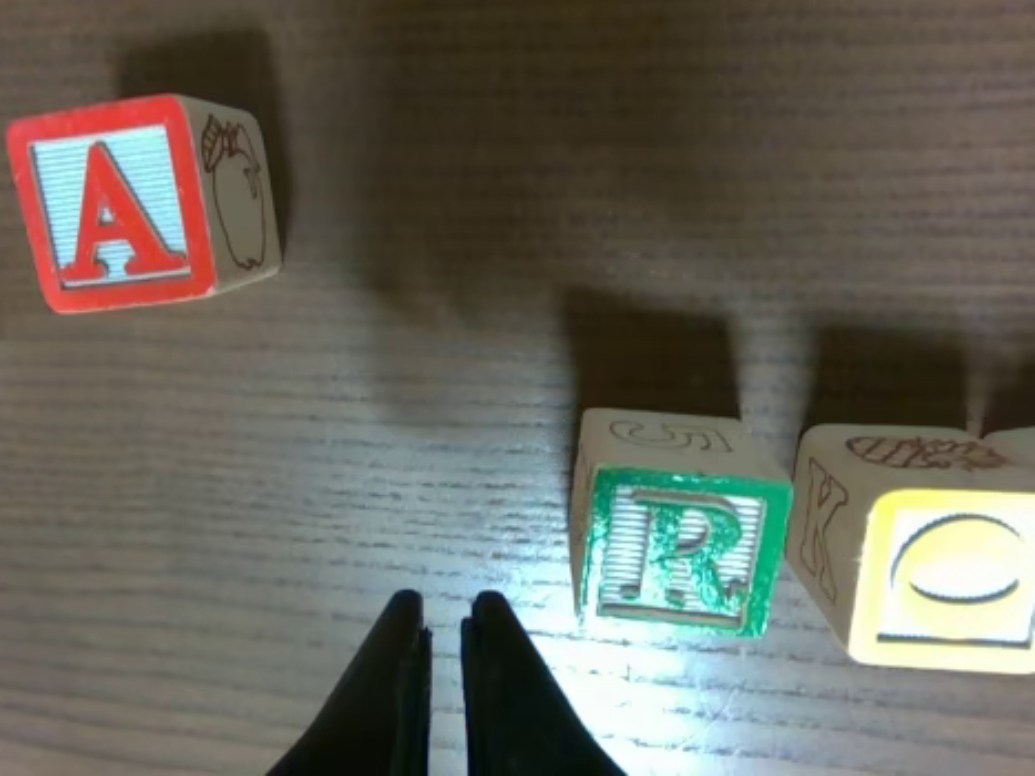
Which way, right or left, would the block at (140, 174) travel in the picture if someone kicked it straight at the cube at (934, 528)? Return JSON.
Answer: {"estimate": "right"}
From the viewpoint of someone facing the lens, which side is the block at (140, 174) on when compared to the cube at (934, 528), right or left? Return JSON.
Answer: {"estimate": "right"}
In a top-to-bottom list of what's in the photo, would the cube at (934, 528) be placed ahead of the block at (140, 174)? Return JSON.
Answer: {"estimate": "no"}
